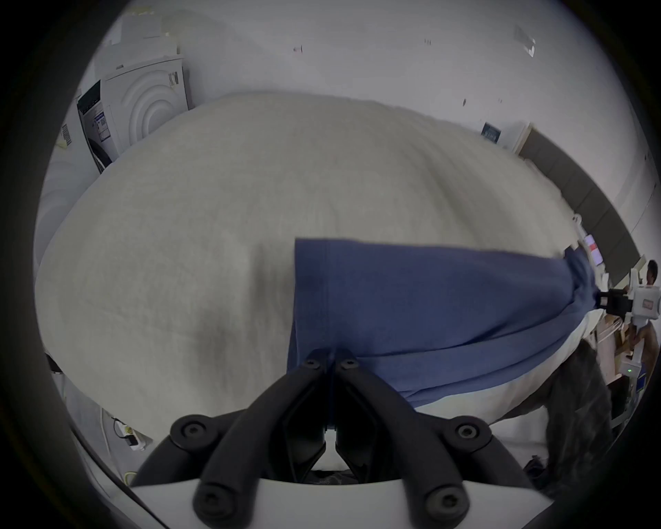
Please determine how far apart the spot at pixel column 257, row 320 and the spot at pixel column 238, row 111 are. In mm, please. A rough figure will do. Don't use digits. -> six hundred eight millimetres
Tell me the distance between the spot at pixel column 330, row 164 and the spot at pixel column 248, row 158. In mm, please. A rough figure will do. Don't use digits. -> one hundred twenty millimetres
From where the camera sits, does the spot at pixel column 411, row 208 lie nearer than the spot at pixel column 448, row 156? Reply YES or NO. -> YES
Range to the spot at pixel column 330, row 164, in mm? A rough figure will do. Don't use digits. -> two hundred forty-six millimetres
Which is nearest the camera out of the spot at pixel column 175, row 325 and the spot at pixel column 248, row 158? -> the spot at pixel column 175, row 325
I need to know which of the spot at pixel column 257, row 320 and the spot at pixel column 238, row 111 is farther from the camera. -> the spot at pixel column 238, row 111
The spot at pixel column 411, row 208 from the spot at pixel column 448, row 156, distance, in mm? A rough figure will do. Don't use digits. -> two hundred eighty-seven millimetres
